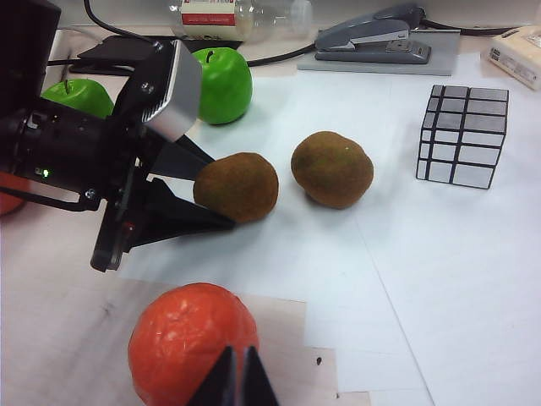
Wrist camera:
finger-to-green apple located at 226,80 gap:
344 millimeters
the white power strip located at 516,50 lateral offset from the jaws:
Right 246 millimeters
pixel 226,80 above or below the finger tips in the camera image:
Above
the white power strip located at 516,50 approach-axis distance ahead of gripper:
357 millimeters
